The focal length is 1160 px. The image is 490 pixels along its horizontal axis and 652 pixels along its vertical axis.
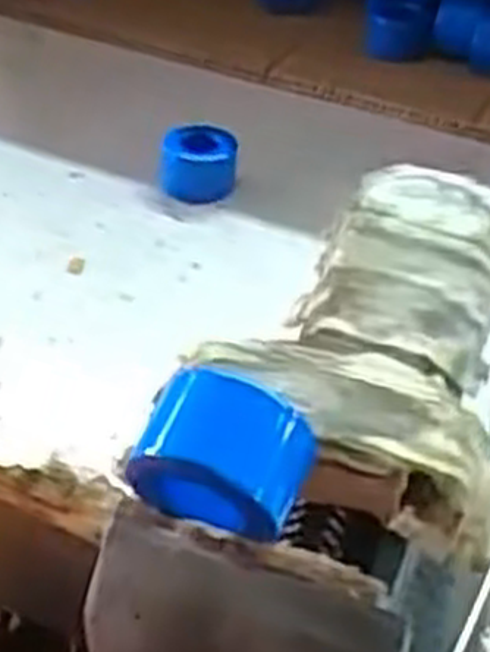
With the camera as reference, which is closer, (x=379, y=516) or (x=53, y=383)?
(x=379, y=516)

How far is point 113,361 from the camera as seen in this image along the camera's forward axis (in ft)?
1.126

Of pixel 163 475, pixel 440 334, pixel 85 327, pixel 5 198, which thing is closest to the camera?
pixel 163 475

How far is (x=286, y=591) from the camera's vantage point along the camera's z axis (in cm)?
18.2

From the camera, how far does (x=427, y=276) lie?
0.806 ft

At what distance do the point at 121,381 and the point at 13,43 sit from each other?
26.6cm

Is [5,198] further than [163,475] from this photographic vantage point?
Yes

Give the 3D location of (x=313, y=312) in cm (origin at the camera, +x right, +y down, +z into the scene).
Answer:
(1.4, -0.3, 24.6)

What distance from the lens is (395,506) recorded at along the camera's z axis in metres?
0.197

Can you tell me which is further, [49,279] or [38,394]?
[49,279]

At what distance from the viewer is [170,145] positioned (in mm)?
417

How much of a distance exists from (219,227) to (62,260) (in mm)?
58

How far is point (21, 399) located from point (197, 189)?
0.124m

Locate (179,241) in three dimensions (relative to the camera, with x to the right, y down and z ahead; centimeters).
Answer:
(-2.3, -2.9, 39.6)

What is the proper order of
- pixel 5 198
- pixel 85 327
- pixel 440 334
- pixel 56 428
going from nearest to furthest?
1. pixel 440 334
2. pixel 56 428
3. pixel 85 327
4. pixel 5 198

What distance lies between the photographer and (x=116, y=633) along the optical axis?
18.9cm

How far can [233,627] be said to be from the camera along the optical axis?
18.3cm

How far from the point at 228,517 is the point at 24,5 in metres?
0.424

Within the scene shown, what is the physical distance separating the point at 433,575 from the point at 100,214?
0.202 metres

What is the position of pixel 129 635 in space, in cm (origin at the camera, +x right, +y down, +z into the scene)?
(-1.9, 5.0, 18.8)

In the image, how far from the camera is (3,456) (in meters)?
0.304

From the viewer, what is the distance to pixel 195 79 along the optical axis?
20.17 inches

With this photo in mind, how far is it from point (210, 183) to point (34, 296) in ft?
0.279
